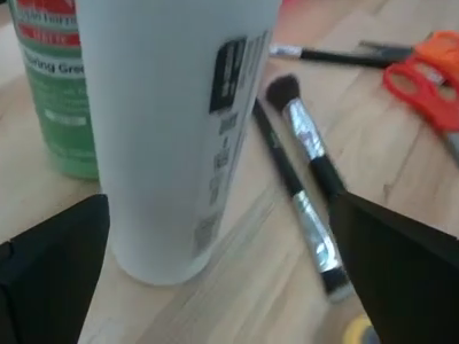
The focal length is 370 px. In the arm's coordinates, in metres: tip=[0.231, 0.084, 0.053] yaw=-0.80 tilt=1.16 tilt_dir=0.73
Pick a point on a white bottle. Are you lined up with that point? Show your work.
White bottle: pixel (172, 92)
Going straight down, the gripper lands at: (205, 303)
Error right in the image ≈ -0.017 m
Error up in the image ≈ 0.003 m
Image right, in the arm's axes = (cos(yaw), sin(yaw)) = (cos(-0.80), sin(-0.80)) = (0.697, -0.717)
Image up, in the arm's axes = (-sin(yaw), cos(yaw)) = (0.717, 0.697)
Move = error right · image right + error up · image up = -0.017 · (0.697, -0.717) + 0.003 · (0.717, 0.697) = (-0.010, 0.014) m
Goal = tip + move = (0.231, 0.084) + (-0.010, 0.014) = (0.221, 0.098) m
Length of the move = √((-0.010)² + 0.014²) = 0.017 m
Lined up (within 0.02 m)? 0.017 < 0.02, so yes
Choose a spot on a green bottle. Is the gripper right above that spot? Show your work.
Green bottle: pixel (47, 52)
Going straight down, the gripper lands at: (205, 303)
Error right in the image ≈ -0.065 m
Error up in the image ≈ 0.059 m
Image right, in the arm's axes = (cos(yaw), sin(yaw)) = (cos(-0.80), sin(-0.80)) = (0.697, -0.717)
Image up, in the arm's axes = (-sin(yaw), cos(yaw)) = (0.717, 0.697)
Move = error right · image right + error up · image up = -0.065 · (0.697, -0.717) + 0.059 · (0.717, 0.697) = (-0.003, 0.088) m
Goal = tip + move = (0.231, 0.084) + (-0.003, 0.088) = (0.228, 0.172) m
Length of the move = √((-0.003)² + 0.088²) = 0.088 m
Lined up (within 0.02 m)? 0.088 ≥ 0.02, so no
